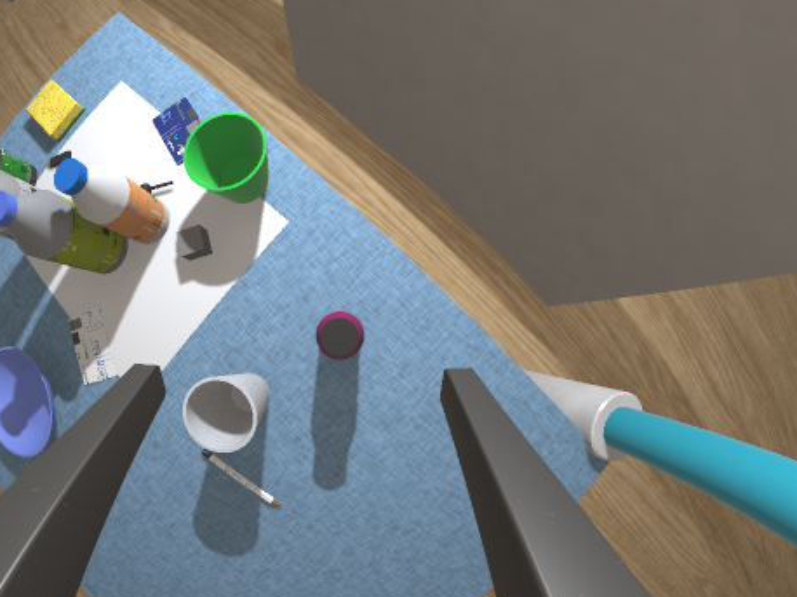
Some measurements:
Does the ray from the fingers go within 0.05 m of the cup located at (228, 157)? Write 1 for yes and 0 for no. 0
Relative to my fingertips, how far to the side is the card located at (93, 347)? Left: 0.291 m
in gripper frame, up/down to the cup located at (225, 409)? Down: 0.202 m
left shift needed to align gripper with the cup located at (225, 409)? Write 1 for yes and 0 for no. 1
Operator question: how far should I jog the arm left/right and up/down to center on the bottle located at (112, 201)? Left: 0.195 m; up: 0.012 m
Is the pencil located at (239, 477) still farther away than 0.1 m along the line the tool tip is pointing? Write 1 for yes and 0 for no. 1
